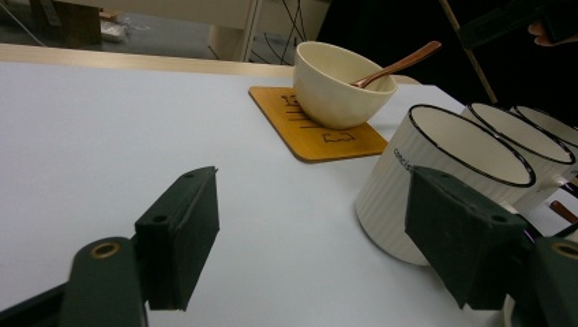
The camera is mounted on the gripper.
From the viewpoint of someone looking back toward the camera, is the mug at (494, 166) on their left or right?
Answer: left
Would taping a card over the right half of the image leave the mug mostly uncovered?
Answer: no
